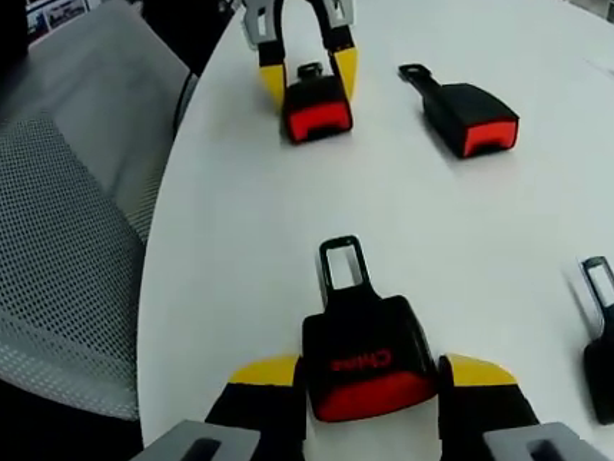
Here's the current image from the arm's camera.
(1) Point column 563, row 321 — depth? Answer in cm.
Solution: 10.9 centimetres
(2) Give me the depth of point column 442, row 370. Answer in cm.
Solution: 9.7 centimetres
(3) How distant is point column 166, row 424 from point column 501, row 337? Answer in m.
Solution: 0.180 metres
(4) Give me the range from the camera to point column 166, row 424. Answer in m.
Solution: 0.127 metres
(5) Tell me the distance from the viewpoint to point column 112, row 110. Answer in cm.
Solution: 28.1 centimetres
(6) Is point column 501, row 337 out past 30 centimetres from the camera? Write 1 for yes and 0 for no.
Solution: 0
